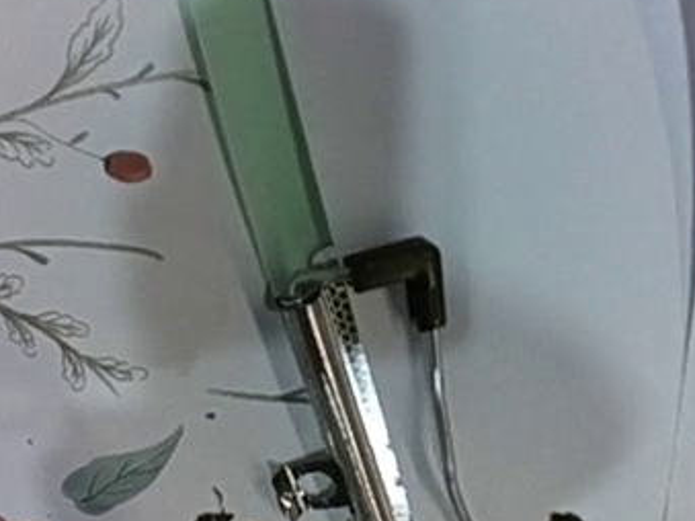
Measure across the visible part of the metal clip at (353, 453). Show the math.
Real size ~ 3.5 cm
Edge pixels: (278, 469), (449, 434)
Size in pixels = sqrt((449 - 278)**2 + (469 - 434)**2) = 175 px
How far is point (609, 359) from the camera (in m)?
0.136
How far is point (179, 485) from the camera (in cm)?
12.8
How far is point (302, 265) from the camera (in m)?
0.120
